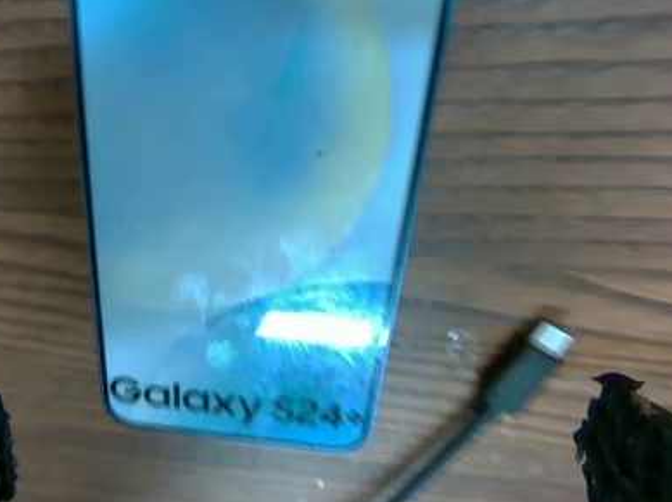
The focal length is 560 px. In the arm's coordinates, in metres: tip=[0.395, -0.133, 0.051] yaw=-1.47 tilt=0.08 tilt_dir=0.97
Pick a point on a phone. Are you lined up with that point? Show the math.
Phone: at (263, 21)
Going straight down, the gripper lands at: (288, 294)
Gap right in the image ≈ -0.006 m
Gap up in the image ≈ 0.062 m
Image right, in the arm's axes = (cos(yaw), sin(yaw)) = (cos(-1.47), sin(-1.47)) = (0.101, -0.995)
Image up, in the arm's axes = (-sin(yaw), cos(yaw)) = (0.995, 0.101)
Move = gap right × image right + gap up × image up = -0.006 × (0.101, -0.995) + 0.062 × (0.995, 0.101) = (0.061, 0.012) m
Goal = tip + move = (0.395, -0.133) + (0.061, 0.012) = (0.456, -0.121) m
Length of the move = √(0.061² + 0.012²) = 0.062 m
Lined up (within 0.02 m)? 0.062 ≥ 0.02, so no
